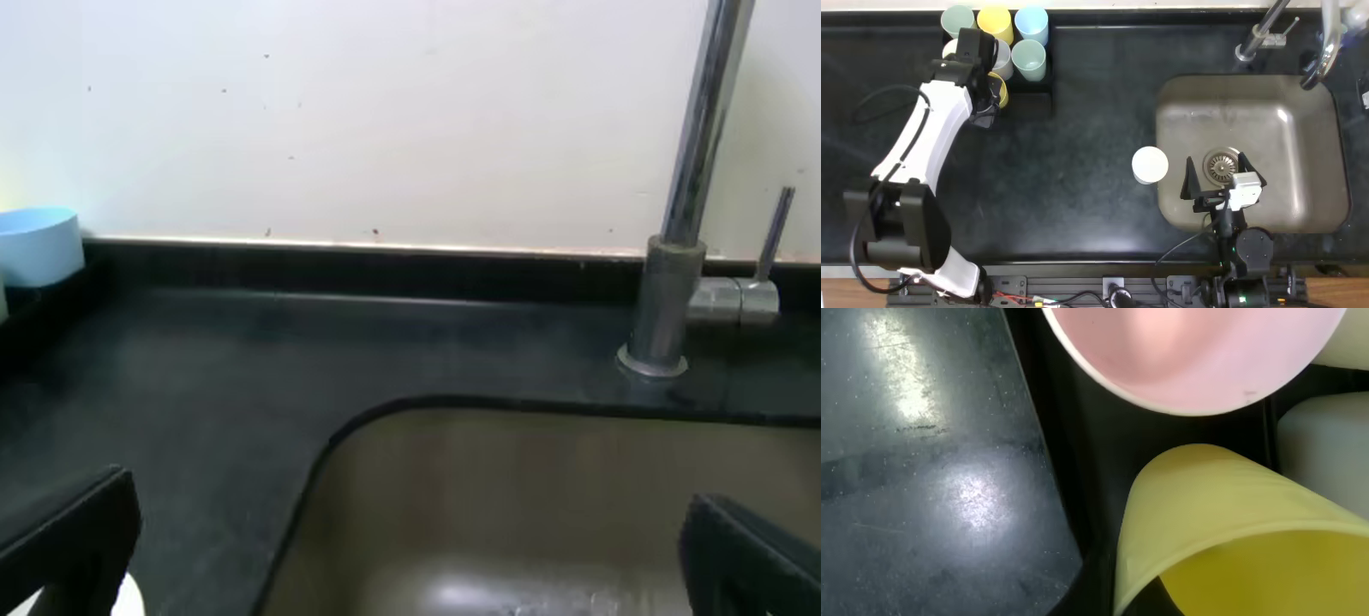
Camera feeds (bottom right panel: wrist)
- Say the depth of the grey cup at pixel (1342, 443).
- About 4.6 in
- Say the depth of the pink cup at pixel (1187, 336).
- About 5.6 in
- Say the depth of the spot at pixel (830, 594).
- About 6.4 in
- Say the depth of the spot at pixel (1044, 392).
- About 6.1 in
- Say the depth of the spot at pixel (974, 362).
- About 5.9 in
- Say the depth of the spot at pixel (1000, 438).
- About 6.2 in
